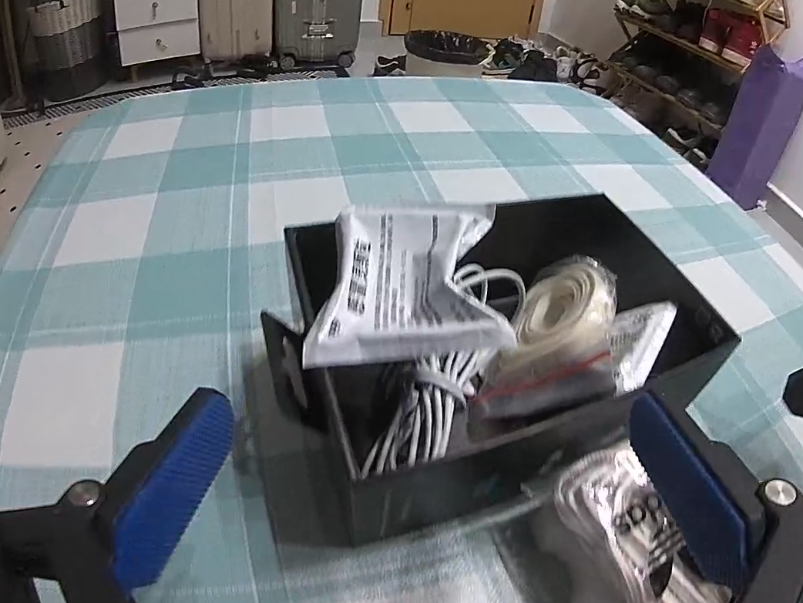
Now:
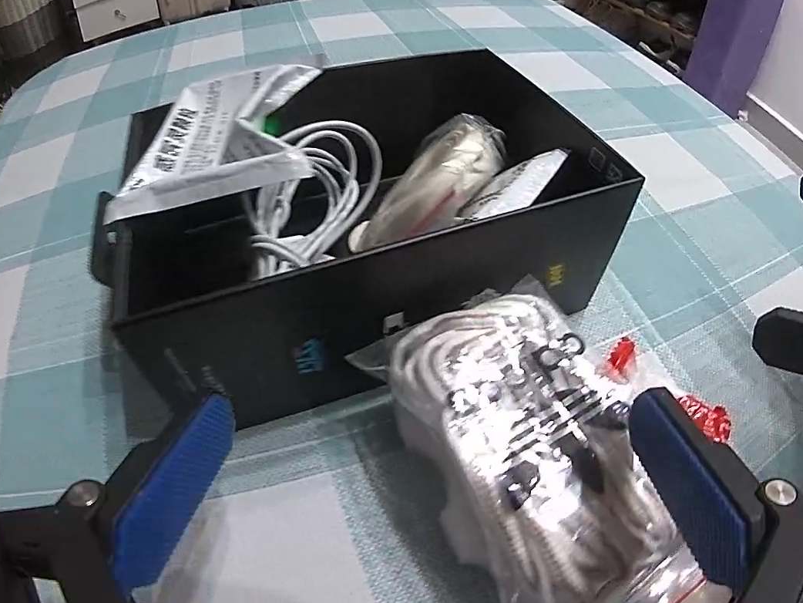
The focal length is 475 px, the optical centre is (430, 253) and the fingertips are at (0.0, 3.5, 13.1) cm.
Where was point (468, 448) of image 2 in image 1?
[624, 558]
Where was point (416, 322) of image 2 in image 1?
[574, 459]
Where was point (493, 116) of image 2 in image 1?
[603, 257]
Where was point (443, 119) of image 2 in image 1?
[560, 256]
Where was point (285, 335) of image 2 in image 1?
[474, 472]
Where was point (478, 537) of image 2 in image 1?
out of view
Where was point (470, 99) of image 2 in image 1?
[588, 240]
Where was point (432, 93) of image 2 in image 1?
[549, 227]
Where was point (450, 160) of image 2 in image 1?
[586, 310]
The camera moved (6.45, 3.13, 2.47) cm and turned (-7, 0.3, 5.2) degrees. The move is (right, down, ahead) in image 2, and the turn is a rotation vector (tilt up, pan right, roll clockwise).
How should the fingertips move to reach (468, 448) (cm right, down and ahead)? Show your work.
Same point in image 1: (624, 558)
Lens distortion: too large to triangulate
Depth ≈ 11.6 cm
Right of the camera ≈ 1.0 cm
Down from the camera ≈ 5.1 cm
From the fingertips = (right, down, depth) - fingertips = (1.0, 5.1, 11.6) - (0.0, 3.5, 13.1) = (1.0, 1.6, -1.5) cm
Between the fingers? maybe
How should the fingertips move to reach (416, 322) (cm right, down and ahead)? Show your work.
Same point in image 1: (574, 459)
Lens distortion: too large to triangulate
Depth ≈ 15.6 cm
Right of the camera = (x - centre x) × depth / focal length = (416 - 430) × 15.6 / 475 = -0.5 cm
Down from the camera = (y - centre y) × depth / focal length = (322 - 253) × 15.6 / 475 = 2.3 cm
From the fingertips = (right, down, depth) - fingertips = (-0.5, 2.3, 15.6) - (0.0, 3.5, 13.1) = (-0.5, -1.2, 2.5) cm
Between the fingers? no
